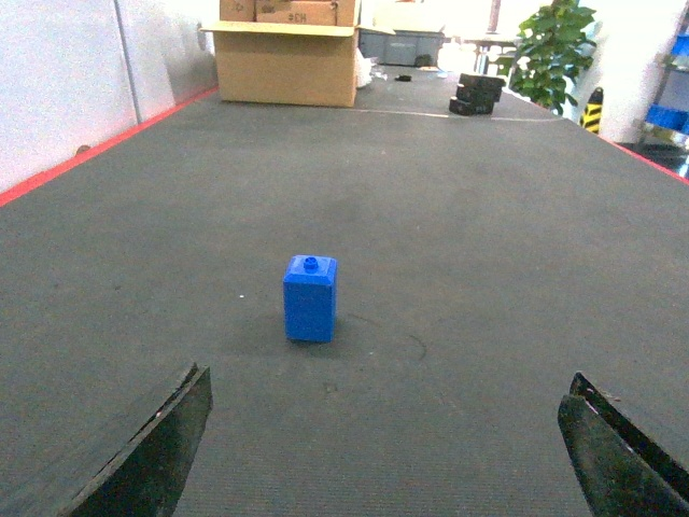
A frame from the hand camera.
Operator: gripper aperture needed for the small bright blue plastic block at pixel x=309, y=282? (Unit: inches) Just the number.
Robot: 1.8
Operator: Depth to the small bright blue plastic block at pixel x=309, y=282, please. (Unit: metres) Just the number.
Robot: 0.391
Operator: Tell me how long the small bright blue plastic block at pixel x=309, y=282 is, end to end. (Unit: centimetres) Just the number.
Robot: 8.2
